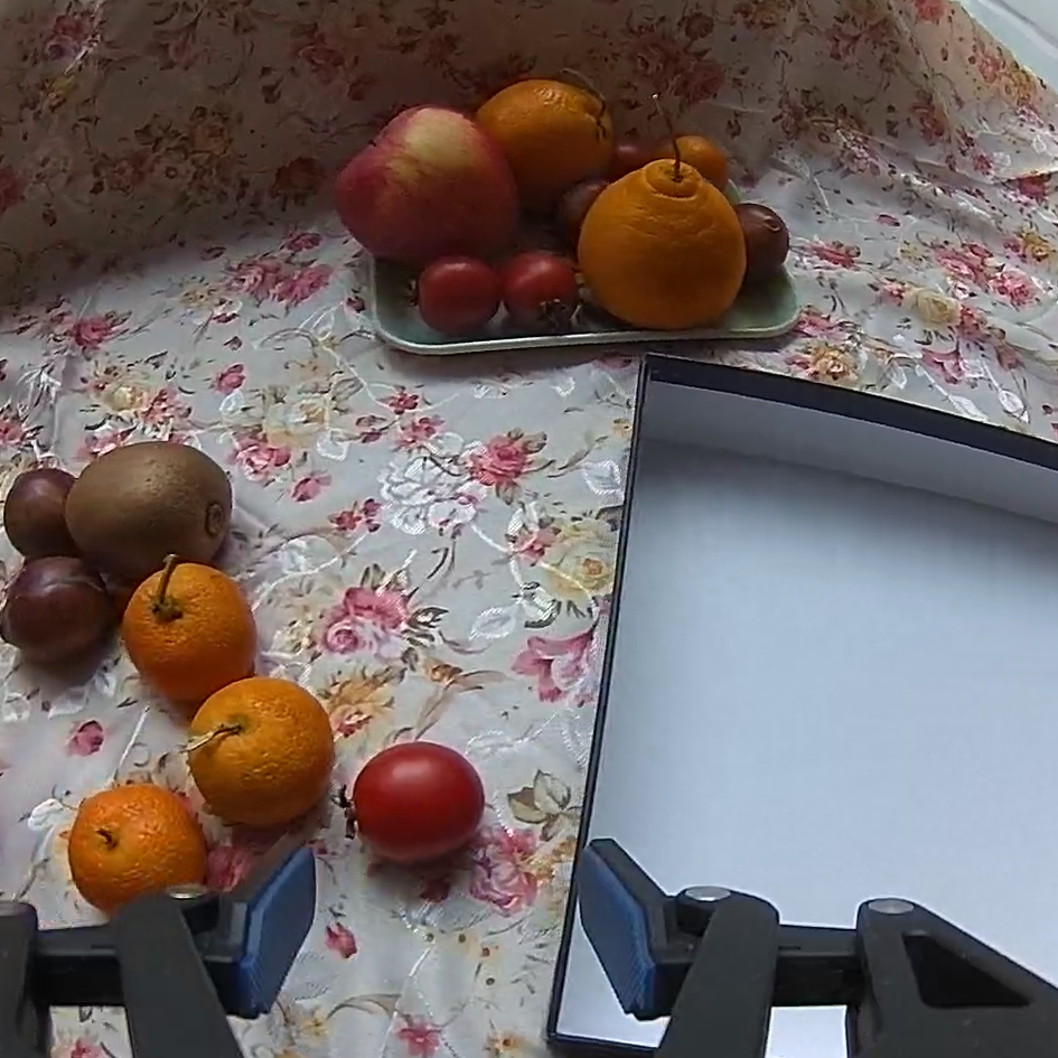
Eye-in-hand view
The mandarin at x=261, y=738: how wide? Probably around 40 mm.
Could you tell me whether the red tomato at x=417, y=794 would fit into a gap 60 mm wide? Yes
which of the kiwi at x=149, y=501 and the red tomato at x=417, y=794 does the camera see from farther away Probably the kiwi.
checking depth order, the apple or the mandarin at x=261, y=738 nearer the camera? That would be the mandarin.
